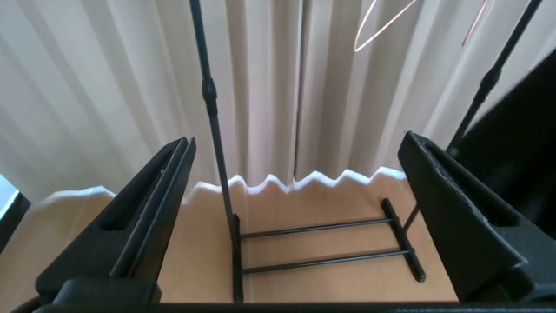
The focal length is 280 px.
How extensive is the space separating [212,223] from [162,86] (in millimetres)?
656

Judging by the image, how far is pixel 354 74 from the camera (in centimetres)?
107.5

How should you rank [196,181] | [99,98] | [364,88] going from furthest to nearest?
[196,181], [364,88], [99,98]

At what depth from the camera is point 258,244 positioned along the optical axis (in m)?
1.255

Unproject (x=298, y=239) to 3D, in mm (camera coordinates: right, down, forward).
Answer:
(103, 378, 1273)

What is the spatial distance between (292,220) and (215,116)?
802mm

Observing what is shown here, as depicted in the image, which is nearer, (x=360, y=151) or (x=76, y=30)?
(x=76, y=30)

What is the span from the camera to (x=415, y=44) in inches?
40.49

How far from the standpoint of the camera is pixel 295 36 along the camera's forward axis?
918 millimetres

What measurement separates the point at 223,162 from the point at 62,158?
88.0 centimetres

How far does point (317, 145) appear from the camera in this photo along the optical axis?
1.358 metres

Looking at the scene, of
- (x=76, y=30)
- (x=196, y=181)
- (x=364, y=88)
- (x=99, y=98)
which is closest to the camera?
(x=76, y=30)

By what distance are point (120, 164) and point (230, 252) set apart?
2.095 feet

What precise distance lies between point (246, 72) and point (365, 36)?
17.04 inches

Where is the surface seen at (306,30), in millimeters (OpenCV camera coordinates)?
(99, -401, 909)

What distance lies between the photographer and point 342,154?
138.2 cm

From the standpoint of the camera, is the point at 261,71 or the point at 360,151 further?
the point at 360,151

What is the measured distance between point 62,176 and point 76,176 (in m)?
0.062

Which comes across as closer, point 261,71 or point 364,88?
point 261,71

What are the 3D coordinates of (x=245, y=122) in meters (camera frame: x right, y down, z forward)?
(-0.121, -0.135, 1.148)

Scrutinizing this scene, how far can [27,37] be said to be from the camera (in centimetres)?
85.4

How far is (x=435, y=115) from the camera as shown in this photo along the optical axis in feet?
4.228

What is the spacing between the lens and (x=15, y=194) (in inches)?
51.34
